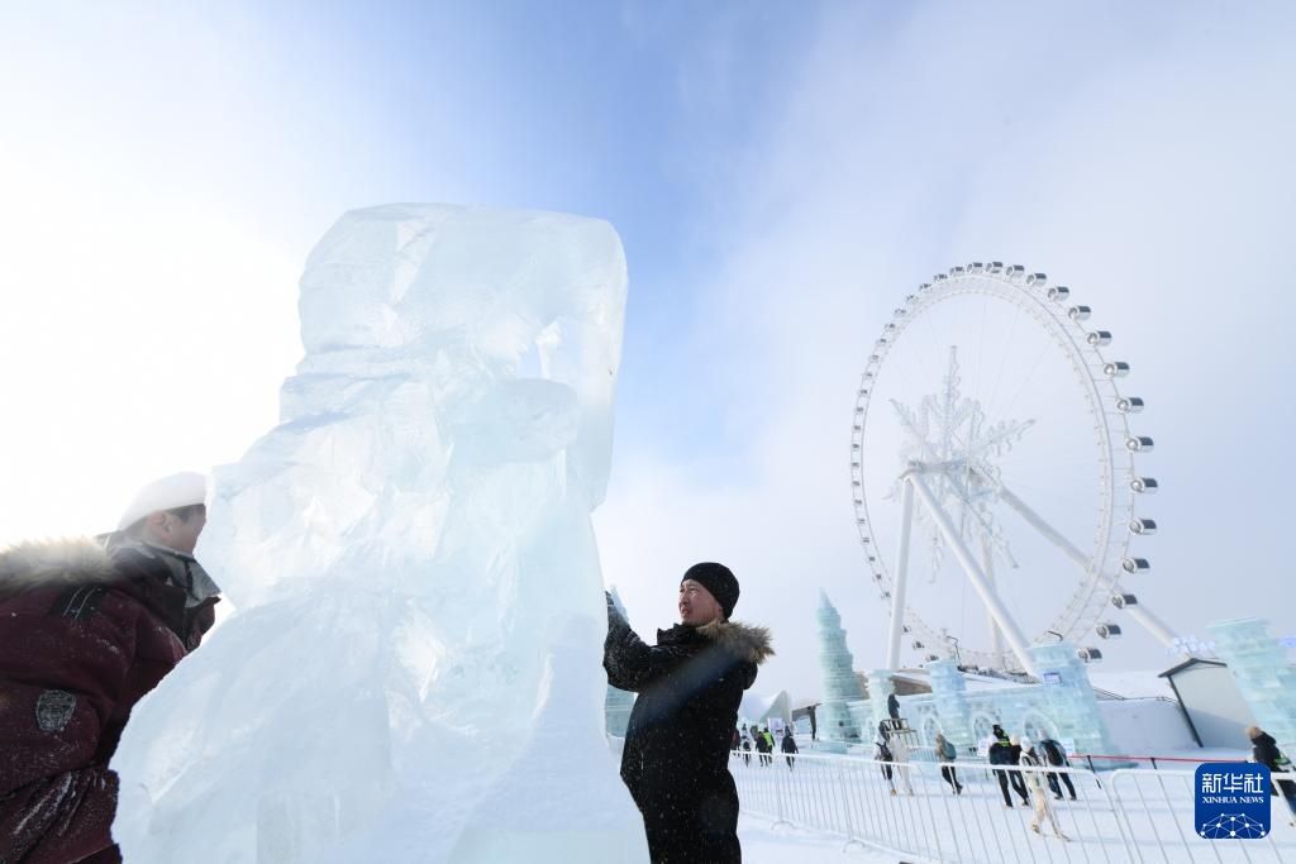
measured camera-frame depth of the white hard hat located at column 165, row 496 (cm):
235.2
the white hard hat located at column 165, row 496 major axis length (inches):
11.9
